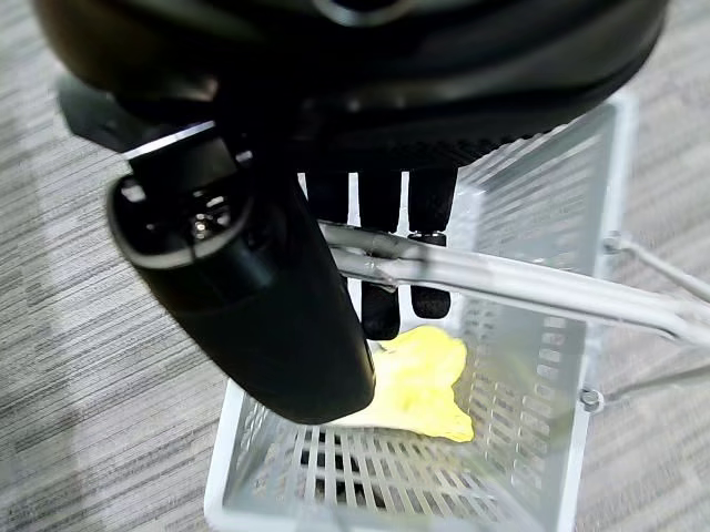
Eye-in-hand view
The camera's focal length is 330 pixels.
> Along the viewing direction, how far away is the spot at pixel x=648, y=206 in cm? Roughly is fine.
65 centimeters
> Along the optical axis, what's the offset from the spot at pixel x=350, y=95 to the spot at pixel x=445, y=396 in cm? Roughly is fine.
37 centimeters
> Taking depth into account, what's the distance between the spot at pixel x=682, y=222 and the spot at pixel x=428, y=59 in cm? Roughly is fine.
87 centimeters
> How far is the spot at pixel x=682, y=222 from me, looking through this camera in cm? Roughly is fine.
64 centimeters
> Looking at this photo, what's the depth of the spot at pixel x=163, y=411 in cm? Roughly is fine.
61 centimeters
> Find the distance between the spot at pixel x=350, y=95 and the spot at pixel x=445, y=396. [cm] Roughly is fine.
43 centimeters
